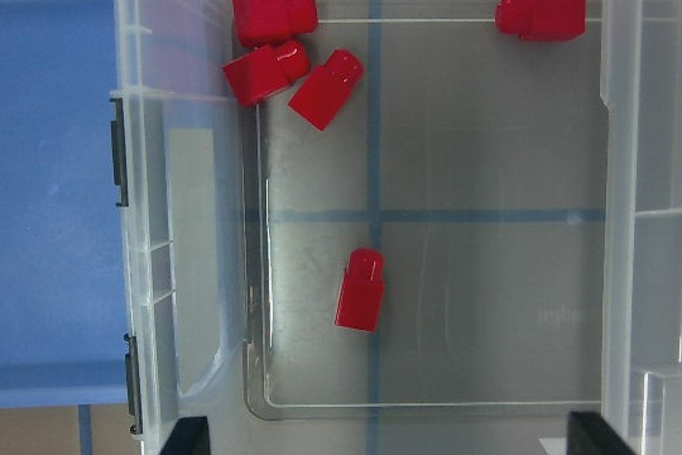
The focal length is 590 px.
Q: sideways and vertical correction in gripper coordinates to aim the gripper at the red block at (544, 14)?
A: Right: 0.129 meters / up: 0.169 meters
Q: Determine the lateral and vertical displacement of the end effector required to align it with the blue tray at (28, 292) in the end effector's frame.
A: Left: 0.262 meters / down: 0.038 meters
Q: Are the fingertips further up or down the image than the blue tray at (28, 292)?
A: Down
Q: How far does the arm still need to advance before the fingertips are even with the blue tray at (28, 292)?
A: About 0.300 meters
